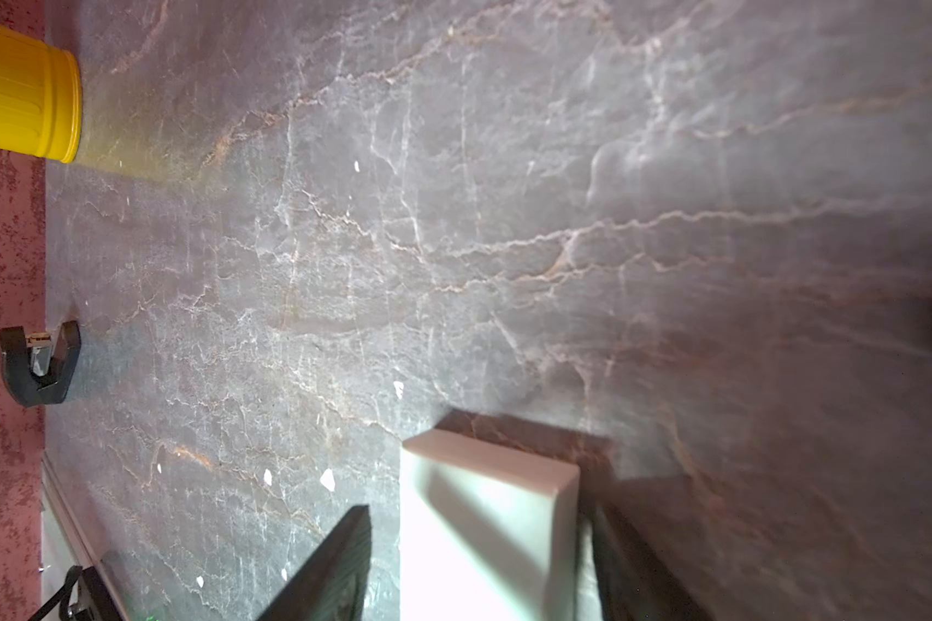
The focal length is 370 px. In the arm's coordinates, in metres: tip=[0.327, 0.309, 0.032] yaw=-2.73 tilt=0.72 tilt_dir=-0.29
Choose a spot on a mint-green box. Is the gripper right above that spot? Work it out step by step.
Mint-green box: pixel (480, 573)
Going straight down, the gripper lands at: (477, 529)
Gap right in the picture ≈ 0.001 m
Gap up in the picture ≈ -0.011 m
Picture right, in the arm's axes = (cos(yaw), sin(yaw)) = (cos(-2.73), sin(-2.73)) = (-0.916, -0.400)
Picture up, in the arm's axes = (-sin(yaw), cos(yaw)) = (0.400, -0.916)
Move = gap right * picture right + gap up * picture up = 0.001 * (-0.916, -0.400) + (-0.011) * (0.400, -0.916) = (-0.005, 0.010) m
New position = tip + move = (0.327, 0.309) + (-0.005, 0.010) = (0.322, 0.319) m
Distance to move = sqrt((-0.005)^2 + 0.010^2) = 0.011 m
Lined up (within 0.02 m)? 0.011 < 0.02, so yes
